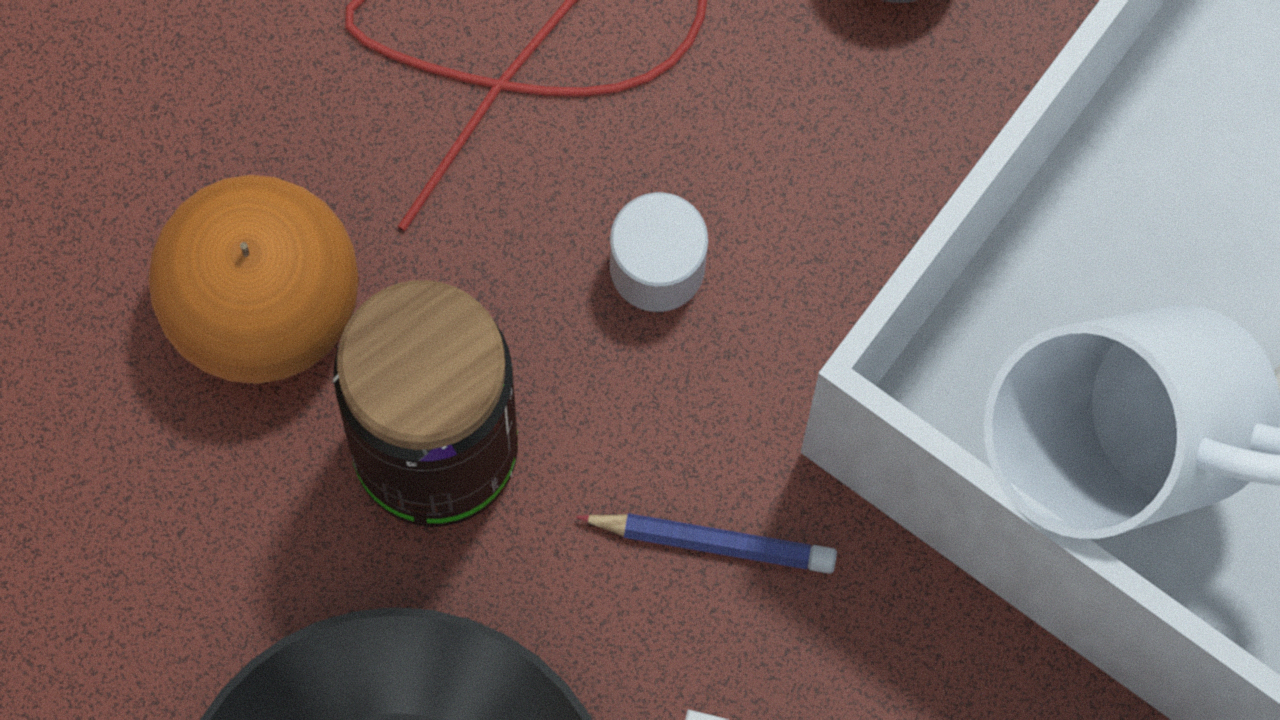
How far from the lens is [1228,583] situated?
1.460m

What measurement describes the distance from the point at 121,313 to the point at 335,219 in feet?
0.318

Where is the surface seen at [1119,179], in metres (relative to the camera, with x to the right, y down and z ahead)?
(0.178, -0.067, 1.497)

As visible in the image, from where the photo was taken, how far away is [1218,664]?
1340 mm

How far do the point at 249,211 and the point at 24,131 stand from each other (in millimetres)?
123

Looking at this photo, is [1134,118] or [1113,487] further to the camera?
[1134,118]

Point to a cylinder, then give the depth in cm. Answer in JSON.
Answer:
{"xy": [658, 251], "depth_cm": 145.2}

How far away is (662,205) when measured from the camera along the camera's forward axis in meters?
1.456

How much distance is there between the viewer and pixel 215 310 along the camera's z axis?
1418mm

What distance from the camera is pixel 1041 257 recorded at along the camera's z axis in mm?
1489

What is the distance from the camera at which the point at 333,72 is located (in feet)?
4.942

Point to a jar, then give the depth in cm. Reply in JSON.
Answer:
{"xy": [427, 403], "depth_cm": 133.8}

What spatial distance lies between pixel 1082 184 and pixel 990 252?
0.044 meters

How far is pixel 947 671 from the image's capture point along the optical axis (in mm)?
1454

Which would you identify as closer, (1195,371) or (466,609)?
(1195,371)

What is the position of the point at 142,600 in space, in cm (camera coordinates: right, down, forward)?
(-18.0, 8.7, 145.7)

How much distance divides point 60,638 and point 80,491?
0.054 m

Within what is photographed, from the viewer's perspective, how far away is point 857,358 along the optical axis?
135.8cm
